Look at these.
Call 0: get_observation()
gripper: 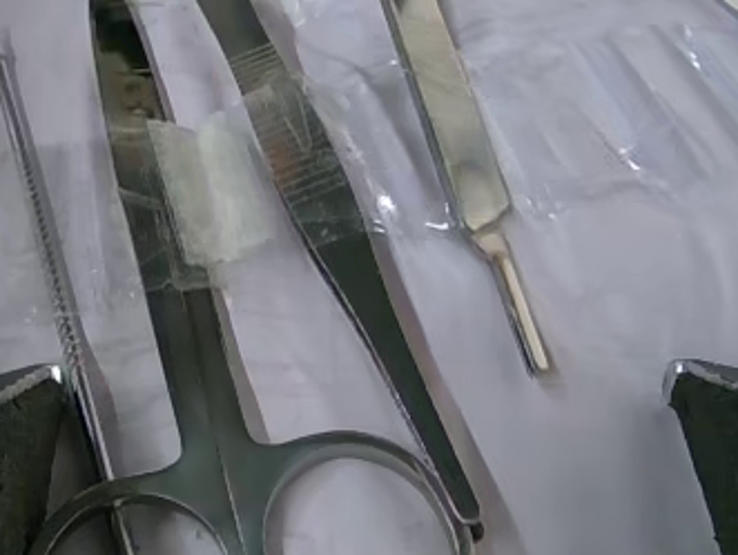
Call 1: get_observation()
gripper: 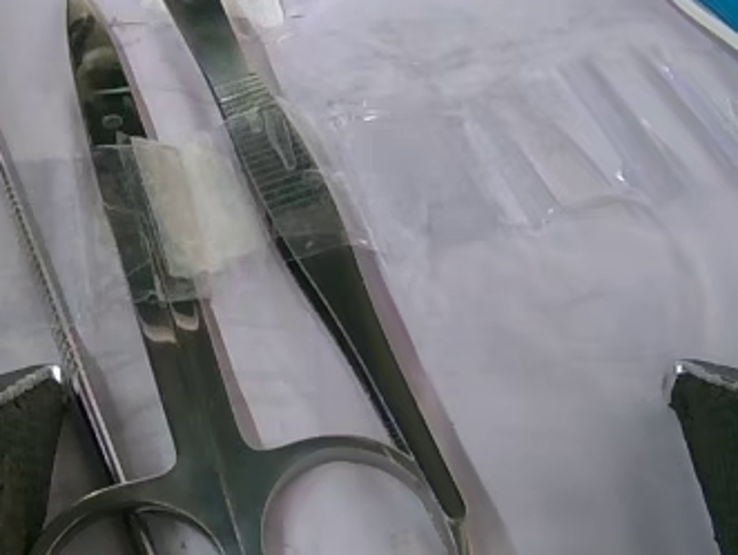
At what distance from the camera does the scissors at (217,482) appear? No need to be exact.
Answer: From the lens, the scissors at (217,482) are about 9 cm away.
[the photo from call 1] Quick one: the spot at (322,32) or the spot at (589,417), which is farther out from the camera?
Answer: Seen from the camera, of the spot at (589,417) and the spot at (322,32) the further one is the spot at (322,32).
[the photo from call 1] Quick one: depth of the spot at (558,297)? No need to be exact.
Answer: The z-distance from the camera to the spot at (558,297) is 11 cm.
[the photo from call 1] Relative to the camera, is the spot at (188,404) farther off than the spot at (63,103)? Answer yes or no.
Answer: No.
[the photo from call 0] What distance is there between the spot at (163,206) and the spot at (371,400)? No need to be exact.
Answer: The distance of the spot at (163,206) from the spot at (371,400) is about 4 cm.
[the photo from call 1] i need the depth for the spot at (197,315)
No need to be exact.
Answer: From the look of it, the spot at (197,315) is 11 cm from the camera.
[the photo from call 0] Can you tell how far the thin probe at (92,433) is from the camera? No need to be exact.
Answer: In camera coordinates, the thin probe at (92,433) has a depth of 10 cm.
